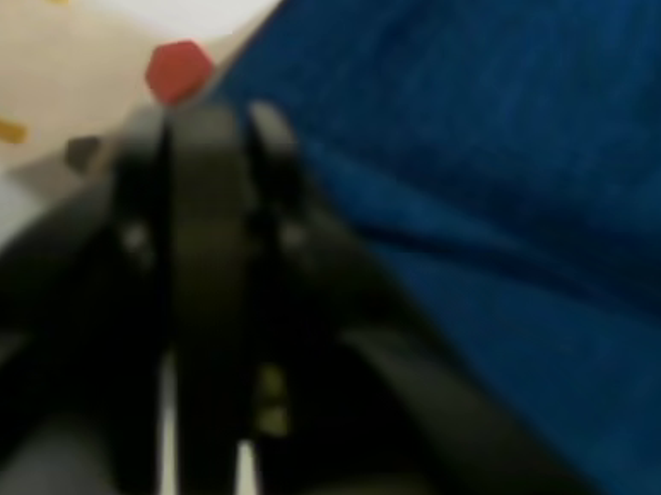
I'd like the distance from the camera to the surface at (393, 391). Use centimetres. 7.8 centimetres
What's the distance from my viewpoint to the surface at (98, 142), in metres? 0.185 metres
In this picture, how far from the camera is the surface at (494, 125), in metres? 0.205 metres
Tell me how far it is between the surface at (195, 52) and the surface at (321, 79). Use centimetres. 2.7 centimetres
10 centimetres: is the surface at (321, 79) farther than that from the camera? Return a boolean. True
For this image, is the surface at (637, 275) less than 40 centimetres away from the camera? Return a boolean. True
